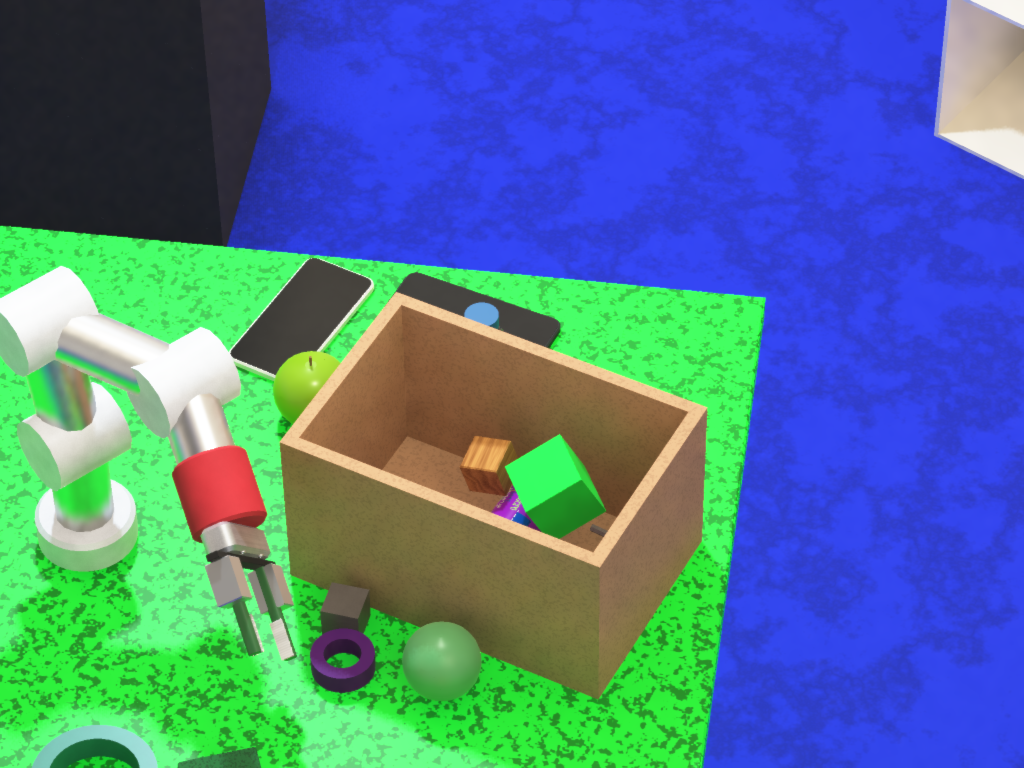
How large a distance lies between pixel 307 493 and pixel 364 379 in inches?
4.85

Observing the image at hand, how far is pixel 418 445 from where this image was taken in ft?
10.826

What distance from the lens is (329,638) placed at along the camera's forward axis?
10.253 feet

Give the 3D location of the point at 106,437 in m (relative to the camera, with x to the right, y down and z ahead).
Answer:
(-0.343, 0.045, 3.118)

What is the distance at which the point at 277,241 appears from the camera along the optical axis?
4.371 m

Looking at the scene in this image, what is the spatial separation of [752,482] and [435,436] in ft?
2.884

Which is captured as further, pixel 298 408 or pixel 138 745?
pixel 298 408

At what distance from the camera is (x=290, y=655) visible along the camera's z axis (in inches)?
119.29

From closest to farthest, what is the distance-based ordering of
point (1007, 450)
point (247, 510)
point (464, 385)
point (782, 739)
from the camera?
point (247, 510) < point (464, 385) < point (782, 739) < point (1007, 450)

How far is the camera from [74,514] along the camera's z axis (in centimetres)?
317.4

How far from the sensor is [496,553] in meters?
3.033

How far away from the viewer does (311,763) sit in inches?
120.36

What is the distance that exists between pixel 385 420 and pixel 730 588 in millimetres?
844

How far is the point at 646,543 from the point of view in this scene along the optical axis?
307.3 centimetres

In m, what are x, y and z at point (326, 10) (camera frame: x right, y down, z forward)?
(-0.235, -0.472, 4.660)

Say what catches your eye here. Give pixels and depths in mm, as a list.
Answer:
- ball (441, 661): 3055 mm

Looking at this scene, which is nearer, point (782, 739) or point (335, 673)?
point (335, 673)

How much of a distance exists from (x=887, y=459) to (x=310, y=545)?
1.133 metres
